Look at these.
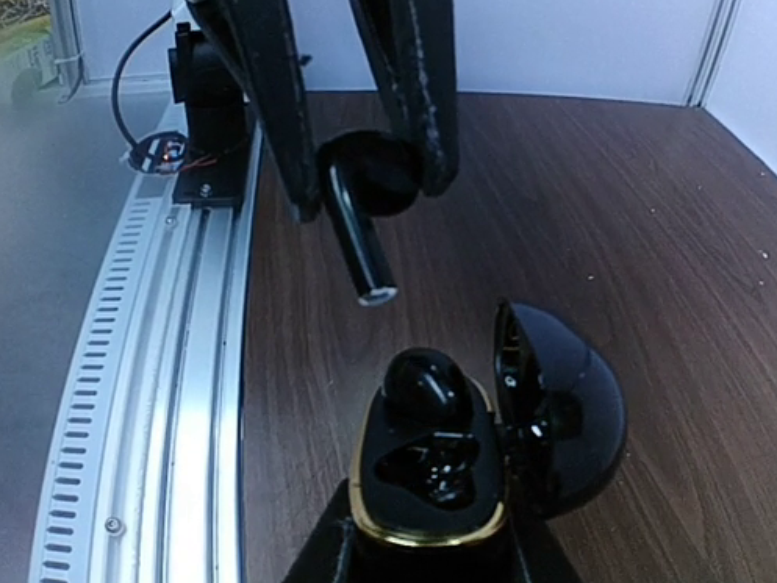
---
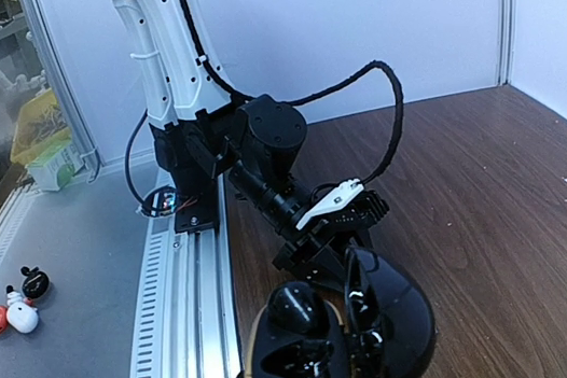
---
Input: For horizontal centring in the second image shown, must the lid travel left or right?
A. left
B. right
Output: A
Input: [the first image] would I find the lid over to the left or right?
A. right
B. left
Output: A
